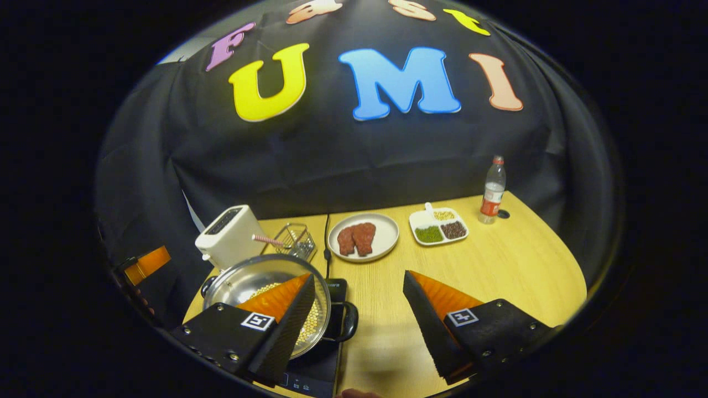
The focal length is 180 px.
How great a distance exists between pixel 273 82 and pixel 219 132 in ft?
1.080

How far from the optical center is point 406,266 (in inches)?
15.17

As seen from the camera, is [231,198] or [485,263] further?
[231,198]

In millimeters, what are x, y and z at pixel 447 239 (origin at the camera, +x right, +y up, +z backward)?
(246, -109, -414)

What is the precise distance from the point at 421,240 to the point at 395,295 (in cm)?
18.4

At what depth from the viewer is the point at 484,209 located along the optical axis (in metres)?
0.414

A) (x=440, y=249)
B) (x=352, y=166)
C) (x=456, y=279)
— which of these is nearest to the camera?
(x=456, y=279)

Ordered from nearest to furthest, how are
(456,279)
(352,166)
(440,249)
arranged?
(456,279), (440,249), (352,166)

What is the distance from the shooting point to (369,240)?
48.0 cm

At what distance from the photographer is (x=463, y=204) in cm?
54.4

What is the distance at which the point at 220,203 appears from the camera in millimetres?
709

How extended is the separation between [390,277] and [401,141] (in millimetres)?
426

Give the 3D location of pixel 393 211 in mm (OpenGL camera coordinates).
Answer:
(135, -34, -606)

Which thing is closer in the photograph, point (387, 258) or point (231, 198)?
point (387, 258)

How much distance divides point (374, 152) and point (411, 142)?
122 mm

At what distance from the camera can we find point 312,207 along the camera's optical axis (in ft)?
2.165

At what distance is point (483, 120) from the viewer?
1.331ft

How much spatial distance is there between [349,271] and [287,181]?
413mm

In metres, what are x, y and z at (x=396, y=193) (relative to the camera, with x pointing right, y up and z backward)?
(0.142, 0.040, -0.593)

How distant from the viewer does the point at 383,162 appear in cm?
53.7

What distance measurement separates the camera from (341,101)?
1.432ft

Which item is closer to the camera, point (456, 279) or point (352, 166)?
point (456, 279)

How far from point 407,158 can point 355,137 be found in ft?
0.581
